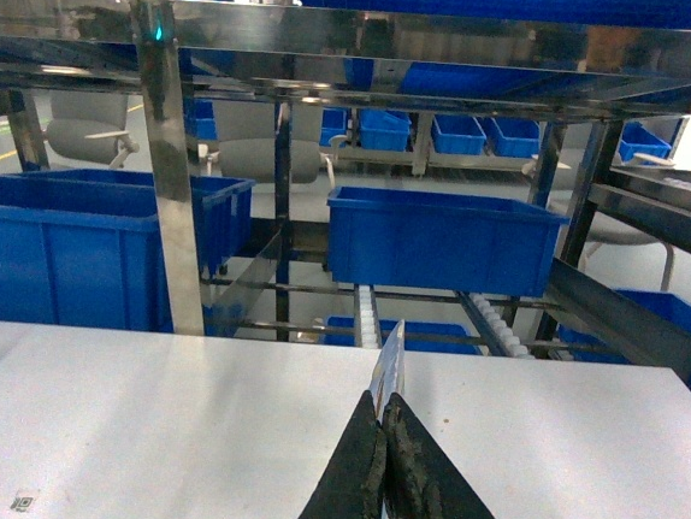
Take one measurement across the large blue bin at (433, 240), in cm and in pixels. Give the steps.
True size ~ 45.0 cm
Edge pixels: (330, 233), (553, 250)
Size in pixels = sqrt((553 - 330)**2 + (250 - 233)**2) = 224 px
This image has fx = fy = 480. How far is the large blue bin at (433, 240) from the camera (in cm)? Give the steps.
Distance from the camera = focal length * true size / size in pixels = 480 * 45.0 / 224 = 96.4 cm
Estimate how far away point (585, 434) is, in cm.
46.5
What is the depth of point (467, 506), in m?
0.07
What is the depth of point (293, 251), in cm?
129.0
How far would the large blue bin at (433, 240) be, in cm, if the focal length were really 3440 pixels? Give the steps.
Distance from the camera = focal length * true size / size in pixels = 3440 * 45.0 / 224 = 691.1 cm
